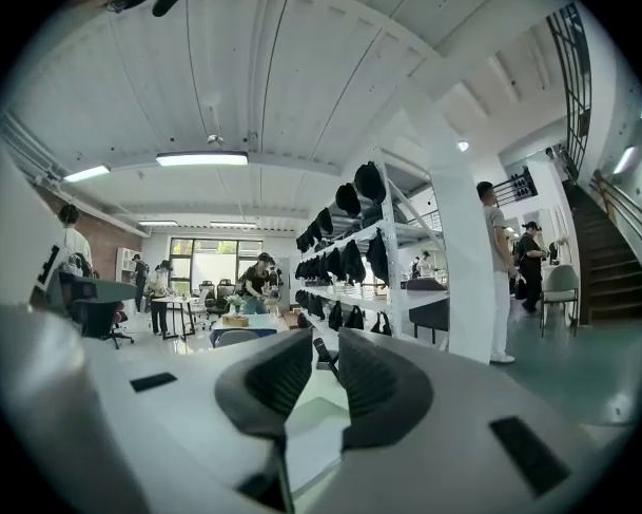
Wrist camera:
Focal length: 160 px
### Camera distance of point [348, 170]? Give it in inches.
around 80.7 inches

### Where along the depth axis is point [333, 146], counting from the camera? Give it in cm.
around 185.8 centimetres

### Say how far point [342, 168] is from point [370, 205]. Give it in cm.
around 144.9 centimetres

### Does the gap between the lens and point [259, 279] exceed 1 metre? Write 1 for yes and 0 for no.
1

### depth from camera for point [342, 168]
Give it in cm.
around 221.3 centimetres

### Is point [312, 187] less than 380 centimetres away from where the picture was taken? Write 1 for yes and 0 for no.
1

